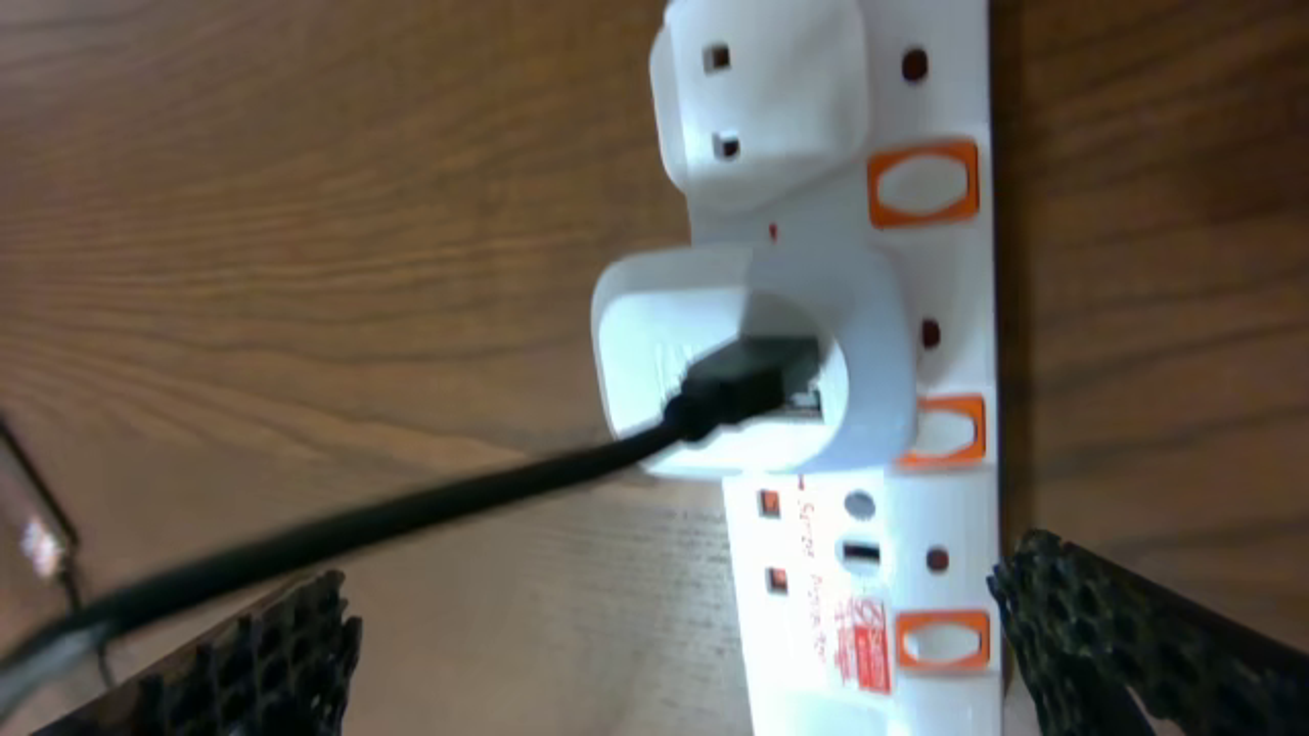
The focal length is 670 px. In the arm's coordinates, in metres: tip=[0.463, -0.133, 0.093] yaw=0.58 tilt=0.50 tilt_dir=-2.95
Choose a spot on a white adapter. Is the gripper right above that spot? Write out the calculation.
White adapter: at (688, 297)
Where the gripper would land: (751, 486)
Gap right in the image: about -0.013 m
Gap up in the image: about 0.038 m
Image right, in the arm's axes = (cos(yaw), sin(yaw)) = (cos(0.58), sin(0.58)) = (0.836, 0.548)
Image up, in the arm's axes = (-sin(yaw), cos(yaw)) = (-0.548, 0.836)
Move = gap right * image right + gap up * image up = -0.013 * (0.836, 0.548) + 0.038 * (-0.548, 0.836) = (-0.032, 0.025) m
Goal = tip + move = (0.463, -0.133) + (-0.032, 0.025) = (0.431, -0.108) m
Length of the move = sqrt((-0.032)^2 + 0.025^2) = 0.041 m
Lined up (within 0.02 m)? 0.041 >= 0.02, so no
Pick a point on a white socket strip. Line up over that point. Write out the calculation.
White socket strip: at (866, 548)
Where the gripper would land: (751, 486)
Gap right in the image: about 0.019 m
Gap up in the image: about -0.024 m
Image right, in the arm's axes = (cos(yaw), sin(yaw)) = (cos(0.58), sin(0.58)) = (0.836, 0.548)
Image up, in the arm's axes = (-sin(yaw), cos(yaw)) = (-0.548, 0.836)
Move = gap right * image right + gap up * image up = 0.019 * (0.836, 0.548) + (-0.024) * (-0.548, 0.836) = (0.029, -0.010) m
Goal = tip + move = (0.463, -0.133) + (0.029, -0.010) = (0.492, -0.143) m
Length of the move = sqrt(0.029^2 + (-0.010)^2) = 0.031 m
Lined up before the move (within 0.02 m)? 0.031 >= 0.02, so no
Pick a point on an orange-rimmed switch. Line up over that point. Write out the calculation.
Orange-rimmed switch: at (943, 636)
Where the gripper would land: (751, 486)
Gap right in the image: about 0.039 m
Gap up in the image: about -0.045 m
Image right, in the arm's axes = (cos(yaw), sin(yaw)) = (cos(0.58), sin(0.58)) = (0.836, 0.548)
Image up, in the arm's axes = (-sin(yaw), cos(yaw)) = (-0.548, 0.836)
Move = gap right * image right + gap up * image up = 0.039 * (0.836, 0.548) + (-0.045) * (-0.548, 0.836) = (0.057, -0.016) m
Goal = tip + move = (0.463, -0.133) + (0.057, -0.016) = (0.520, -0.149) m
Length of the move = sqrt(0.057^2 + (-0.016)^2) = 0.059 m
Lined up before the move (within 0.02 m)? 0.059 >= 0.02, so no
